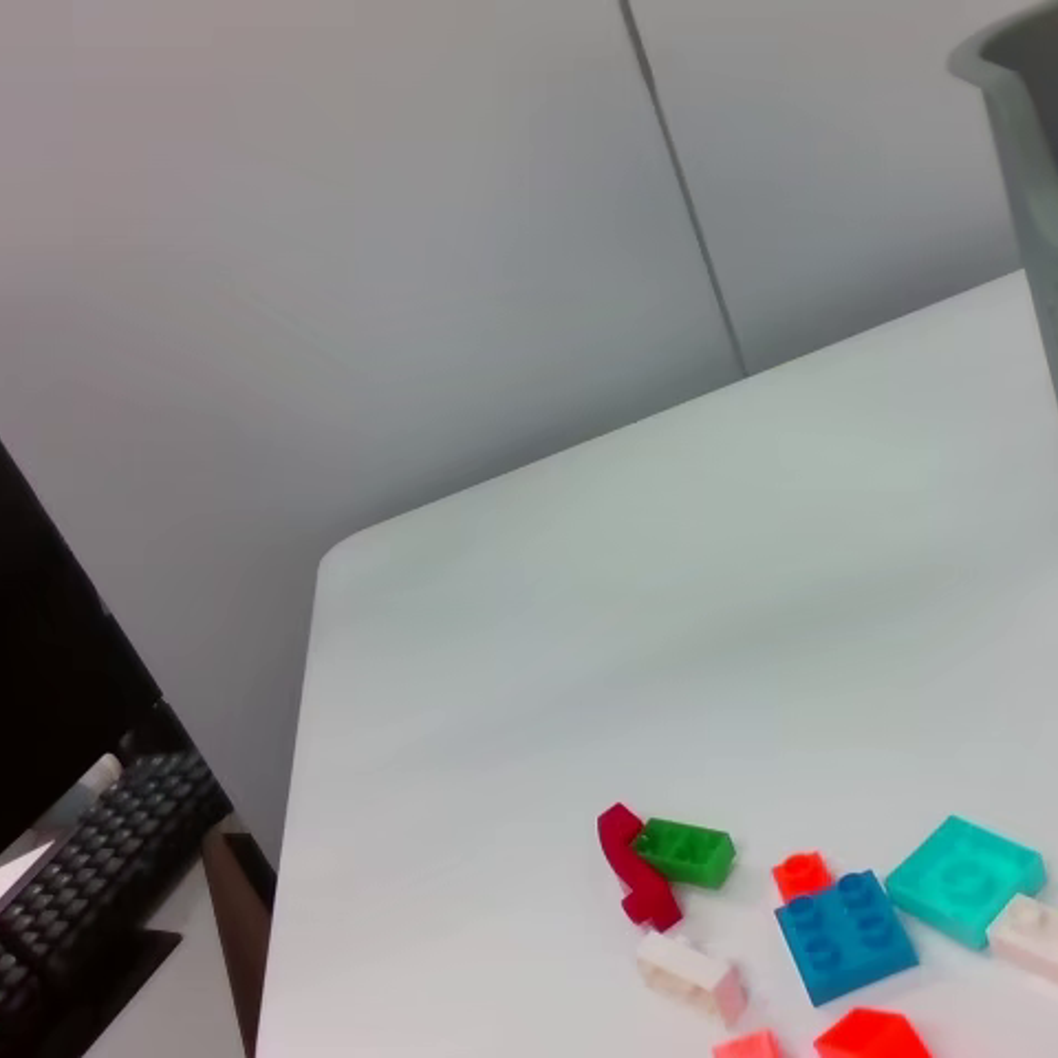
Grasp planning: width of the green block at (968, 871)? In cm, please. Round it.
Roughly 3 centimetres.

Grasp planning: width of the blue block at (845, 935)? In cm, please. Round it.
Roughly 3 centimetres.

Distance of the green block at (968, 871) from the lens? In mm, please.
Depth: 380 millimetres.

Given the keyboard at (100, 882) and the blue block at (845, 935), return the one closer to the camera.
Should be the blue block.

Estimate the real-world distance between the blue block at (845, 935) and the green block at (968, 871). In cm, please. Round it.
About 4 centimetres.

